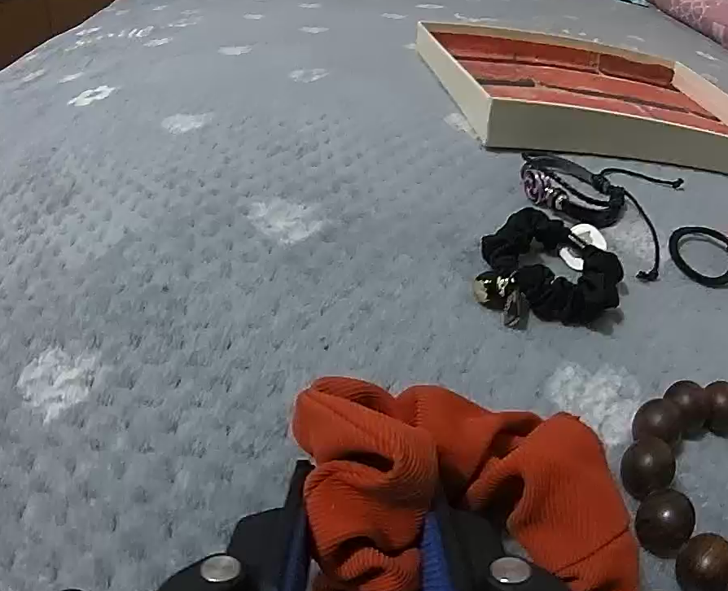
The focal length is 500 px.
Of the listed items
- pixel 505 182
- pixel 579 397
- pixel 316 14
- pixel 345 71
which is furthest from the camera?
pixel 316 14

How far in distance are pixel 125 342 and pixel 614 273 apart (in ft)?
0.673

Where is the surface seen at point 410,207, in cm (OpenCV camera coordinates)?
(2.3, -4.4, 24.9)

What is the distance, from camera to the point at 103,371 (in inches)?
6.42

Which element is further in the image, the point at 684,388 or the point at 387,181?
the point at 387,181

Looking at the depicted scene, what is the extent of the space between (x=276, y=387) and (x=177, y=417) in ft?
0.113

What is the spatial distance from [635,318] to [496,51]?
1.278 feet

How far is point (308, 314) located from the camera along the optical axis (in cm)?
18.9

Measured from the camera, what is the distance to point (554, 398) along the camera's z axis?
167mm

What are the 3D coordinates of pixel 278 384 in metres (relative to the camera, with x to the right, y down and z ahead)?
(-0.028, 0.029, 0.163)

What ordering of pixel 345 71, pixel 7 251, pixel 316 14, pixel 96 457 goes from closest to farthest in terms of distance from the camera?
pixel 96 457
pixel 7 251
pixel 345 71
pixel 316 14

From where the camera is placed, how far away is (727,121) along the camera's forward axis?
0.416 m

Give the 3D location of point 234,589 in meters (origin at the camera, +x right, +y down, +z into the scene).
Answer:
(-0.021, 0.046, 0.068)

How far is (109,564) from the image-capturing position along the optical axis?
0.109m

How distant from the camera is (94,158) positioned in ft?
0.957

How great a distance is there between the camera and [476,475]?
0.108 meters

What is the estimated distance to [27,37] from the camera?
4.419 feet

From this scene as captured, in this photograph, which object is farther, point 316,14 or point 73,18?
point 73,18

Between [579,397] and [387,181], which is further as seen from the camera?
[387,181]

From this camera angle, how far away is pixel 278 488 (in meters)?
0.134

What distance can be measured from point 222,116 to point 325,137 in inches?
3.43

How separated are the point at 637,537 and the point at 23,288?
262 millimetres

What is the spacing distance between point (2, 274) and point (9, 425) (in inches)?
3.91
